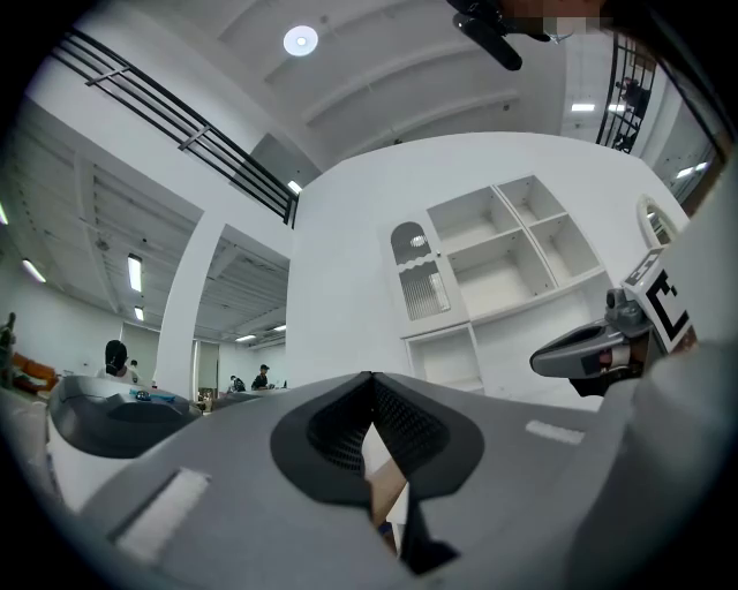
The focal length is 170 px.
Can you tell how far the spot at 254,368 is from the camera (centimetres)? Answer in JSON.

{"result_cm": 515.9}

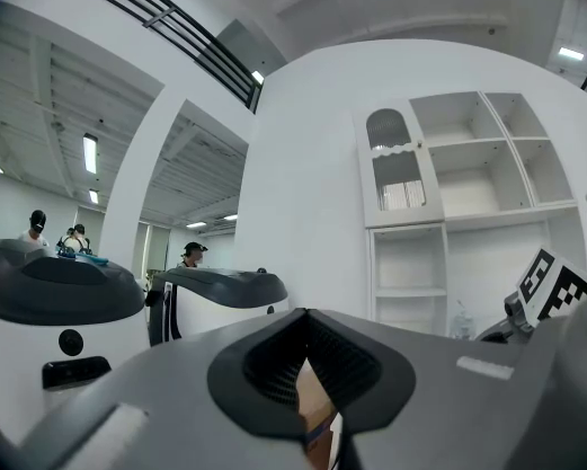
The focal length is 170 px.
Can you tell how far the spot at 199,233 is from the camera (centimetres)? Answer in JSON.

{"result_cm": 612.5}

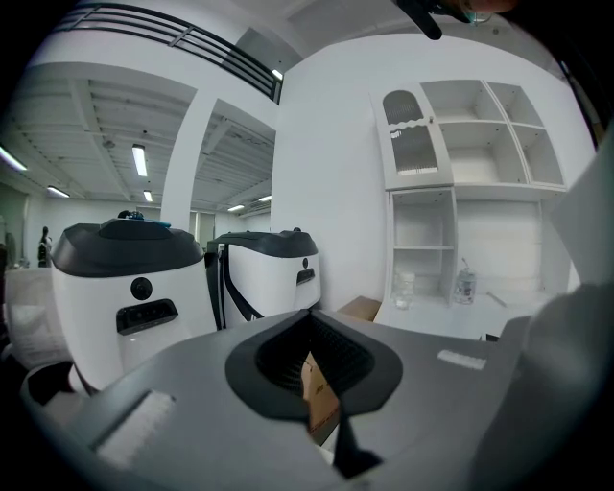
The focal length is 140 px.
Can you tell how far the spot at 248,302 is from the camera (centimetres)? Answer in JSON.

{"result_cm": 57.4}

